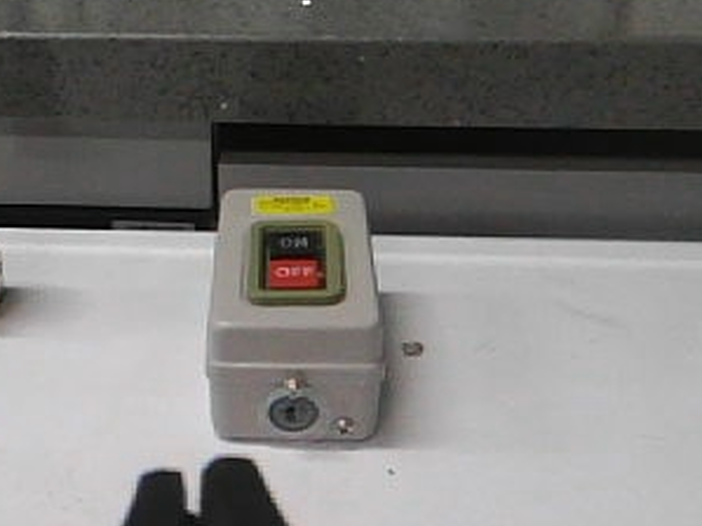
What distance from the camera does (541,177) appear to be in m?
0.529

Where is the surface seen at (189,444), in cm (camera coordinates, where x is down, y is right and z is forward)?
(6.3, -5.6, 39.7)

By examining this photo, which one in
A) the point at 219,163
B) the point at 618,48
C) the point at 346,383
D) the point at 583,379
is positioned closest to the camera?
the point at 346,383

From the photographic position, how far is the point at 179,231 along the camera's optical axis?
53.1cm

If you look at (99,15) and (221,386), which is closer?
(221,386)

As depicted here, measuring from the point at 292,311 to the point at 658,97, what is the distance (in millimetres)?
200

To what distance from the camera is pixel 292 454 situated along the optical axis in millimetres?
396

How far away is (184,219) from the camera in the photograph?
53.8 cm

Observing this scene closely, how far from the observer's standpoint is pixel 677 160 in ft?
1.731

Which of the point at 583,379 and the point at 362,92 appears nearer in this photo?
the point at 583,379

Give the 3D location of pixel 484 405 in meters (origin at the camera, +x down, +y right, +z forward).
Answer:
(0.051, 0.047, 0.426)

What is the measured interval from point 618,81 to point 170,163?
19.4 centimetres

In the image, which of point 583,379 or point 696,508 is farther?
point 583,379

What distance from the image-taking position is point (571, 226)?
54.2cm

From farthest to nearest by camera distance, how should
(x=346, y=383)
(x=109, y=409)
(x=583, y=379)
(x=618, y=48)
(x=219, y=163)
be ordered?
1. (x=219, y=163)
2. (x=618, y=48)
3. (x=583, y=379)
4. (x=109, y=409)
5. (x=346, y=383)

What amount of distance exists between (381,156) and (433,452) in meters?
0.165

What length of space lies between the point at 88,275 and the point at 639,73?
24.3 cm

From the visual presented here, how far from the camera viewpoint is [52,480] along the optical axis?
377mm

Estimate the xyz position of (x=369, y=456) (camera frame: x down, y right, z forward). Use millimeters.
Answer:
(65, 6, 397)

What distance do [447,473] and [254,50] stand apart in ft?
0.632

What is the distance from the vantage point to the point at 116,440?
0.397 metres

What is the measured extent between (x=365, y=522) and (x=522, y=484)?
0.055 meters

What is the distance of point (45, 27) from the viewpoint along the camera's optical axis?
48.2 cm
